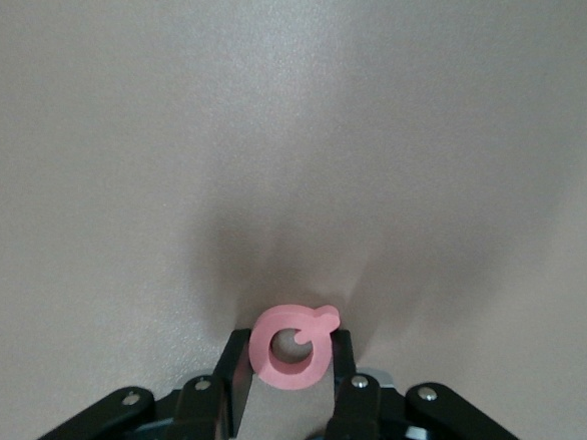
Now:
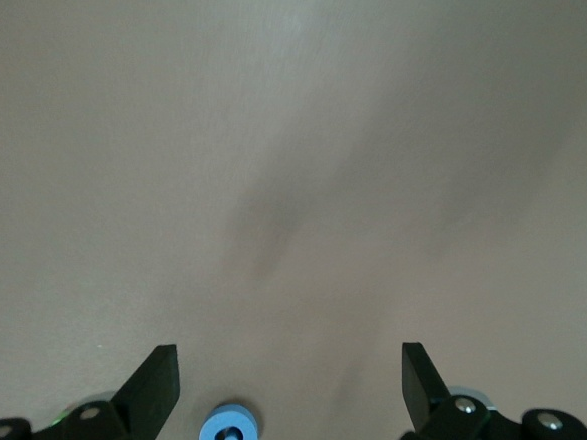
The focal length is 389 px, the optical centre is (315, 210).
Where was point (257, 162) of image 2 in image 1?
[278, 111]
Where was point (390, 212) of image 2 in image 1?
[484, 137]
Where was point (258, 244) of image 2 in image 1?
[306, 223]
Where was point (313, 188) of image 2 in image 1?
[364, 129]
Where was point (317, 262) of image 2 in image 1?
[392, 230]
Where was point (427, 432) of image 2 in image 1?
on the gripper
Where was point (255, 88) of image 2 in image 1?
[249, 4]
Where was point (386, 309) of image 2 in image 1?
[504, 275]
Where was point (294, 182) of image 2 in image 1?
[335, 127]
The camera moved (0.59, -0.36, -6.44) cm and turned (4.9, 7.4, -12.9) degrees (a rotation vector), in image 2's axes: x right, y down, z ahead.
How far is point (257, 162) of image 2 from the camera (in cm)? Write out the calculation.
Same point in image 1: (278, 111)
Lens distortion: small
With the camera's turn undone = (278, 111) rotated by (-4.9, -7.4, 12.9) degrees = (248, 133)
Shift in y = 133 - 162 = -29 px
Pixels from centre = 133 - 210 = -77 px
Depth = (focal length * move down - pixels from centre * move ahead) / shift = (389 * (-0.36) - (-77) * (-6.44)) / (-29) = (-140.04 - 495.88) / (-29) = -635.92 / (-29) = 21.9 cm
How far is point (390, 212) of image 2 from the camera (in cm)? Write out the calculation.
Same point in image 1: (484, 137)
Lens distortion: small
With the camera's turn undone = (484, 137) rotated by (-4.9, -7.4, 12.9) degrees = (434, 205)
Shift in x = 434 - 390 = 44 px
Pixels from centre = 434 - 315 = 119 px
Depth = (focal length * move right - pixels from centre * move ahead) / shift = (389 * 0.59 - 119 * (-6.44)) / 44 = (229.51 - (-766.36)) / 44 = 995.87 / 44 = 22.6 cm
